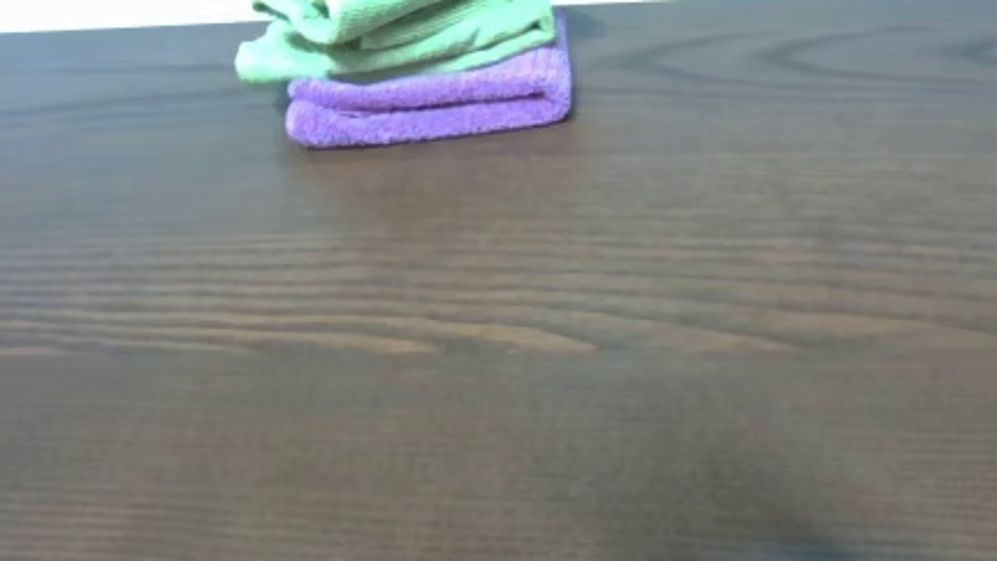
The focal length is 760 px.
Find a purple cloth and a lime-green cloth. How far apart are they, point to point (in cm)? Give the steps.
Purple cloth: at (508, 96), depth ≈ 40.4 cm
Lime-green cloth: at (508, 28), depth ≈ 40.8 cm
Gap across the image ≈ 3.8 cm
Depth gap = 40.8 − 40.4 = 0.4 cm
Total distance = √(gap across the image² + depth gap²) = √(3.8² + 0.4²) = 3.8 cm
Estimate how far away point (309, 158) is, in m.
0.406
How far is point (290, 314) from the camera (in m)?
0.315
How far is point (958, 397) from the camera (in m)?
0.258
